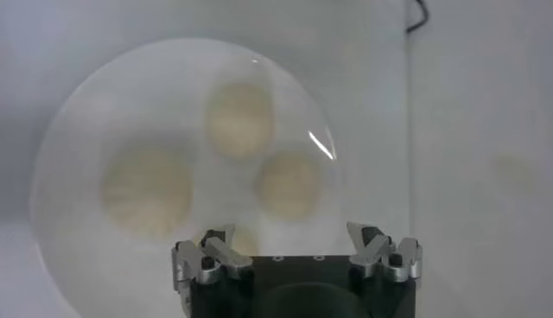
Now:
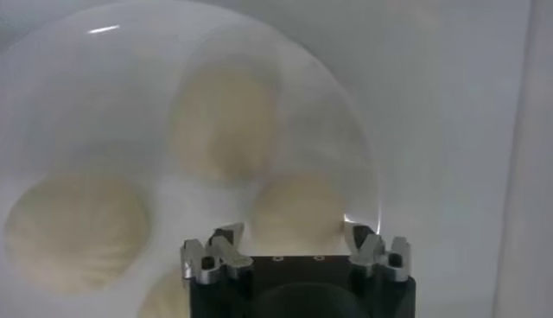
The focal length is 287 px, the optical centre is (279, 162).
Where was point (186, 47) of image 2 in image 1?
[215, 71]
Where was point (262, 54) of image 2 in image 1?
[260, 77]
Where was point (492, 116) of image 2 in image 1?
[393, 121]
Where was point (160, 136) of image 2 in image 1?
[197, 129]
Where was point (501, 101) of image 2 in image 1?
[397, 112]
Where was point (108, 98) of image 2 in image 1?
[163, 102]
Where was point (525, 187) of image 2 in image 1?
[417, 165]
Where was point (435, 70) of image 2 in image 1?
[358, 92]
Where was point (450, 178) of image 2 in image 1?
[375, 161]
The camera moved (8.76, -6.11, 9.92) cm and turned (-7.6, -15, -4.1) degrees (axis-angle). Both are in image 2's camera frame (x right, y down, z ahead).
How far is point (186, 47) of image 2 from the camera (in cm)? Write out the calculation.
In image 1: (215, 71)
Lens distortion: small
With the camera's turn undone = (215, 71) rotated by (7.6, 15, 4.1) degrees = (298, 27)
Parallax in x = 298 - 186 = 112 px
Pixels from centre = 298 - 279 = 19 px
Depth = (focal length * move right - pixels from centre * move ahead) / parallax = (287 * 8.76 - 19 * 9.92) / 112 = (2514.12 - 188.48) / 112 = 2325.64 / 112 = 20.8 cm
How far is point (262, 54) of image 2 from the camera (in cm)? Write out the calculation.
In image 1: (260, 77)
Lens distortion: small
With the camera's turn undone = (260, 77) rotated by (7.6, 15, 4.1) degrees = (345, 33)
Parallax in x = 345 - 262 = 83 px
Pixels from centre = 345 - 279 = 66 px
Depth = (focal length * move right - pixels from centre * move ahead) / parallax = (287 * 8.76 - 66 * 9.92) / 83 = (2514.12 - 654.72) / 83 = 1859.4 / 83 = 22.4 cm
